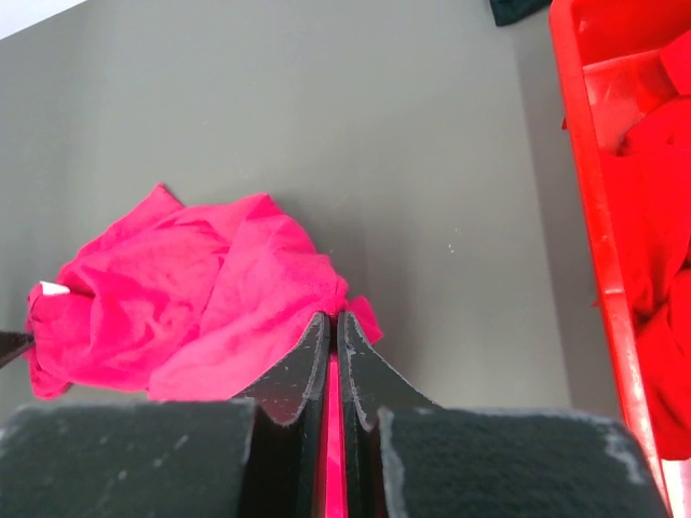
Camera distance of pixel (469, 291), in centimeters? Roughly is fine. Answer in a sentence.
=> The distance from the camera to pixel (469, 291) is 35cm.
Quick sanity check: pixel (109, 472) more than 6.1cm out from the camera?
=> No.
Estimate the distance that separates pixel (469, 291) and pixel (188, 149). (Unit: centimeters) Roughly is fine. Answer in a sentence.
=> The 3D distance between pixel (469, 291) and pixel (188, 149) comes to 36cm.
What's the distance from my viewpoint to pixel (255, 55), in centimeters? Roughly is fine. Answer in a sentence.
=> The range from the camera to pixel (255, 55) is 49cm.
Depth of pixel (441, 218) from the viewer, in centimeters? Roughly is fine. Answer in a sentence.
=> In this image, the depth of pixel (441, 218) is roughly 37cm.
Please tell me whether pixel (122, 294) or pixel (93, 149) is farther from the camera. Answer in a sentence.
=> Out of pixel (122, 294) and pixel (93, 149), the one further from the camera is pixel (93, 149).
